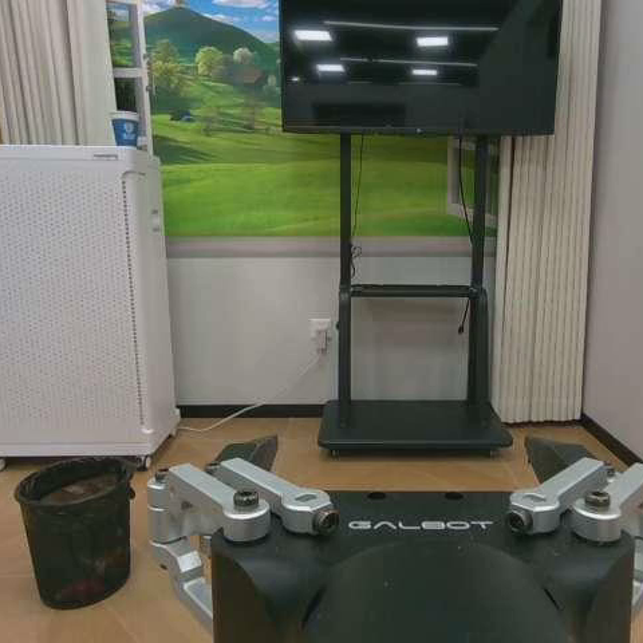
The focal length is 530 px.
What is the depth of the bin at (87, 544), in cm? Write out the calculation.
Actual size ≈ 32.2 cm
Edge pixels: (67, 460), (101, 600)
Apparent size = sqrt((101 - 67)^2 + (600 - 460)^2) = 144 px
Depth = focal length * actual size / apparent size = 530 * 32.2 / 144 = 118.5 cm
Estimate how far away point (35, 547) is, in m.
1.099
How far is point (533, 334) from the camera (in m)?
2.099
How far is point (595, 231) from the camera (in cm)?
204.5
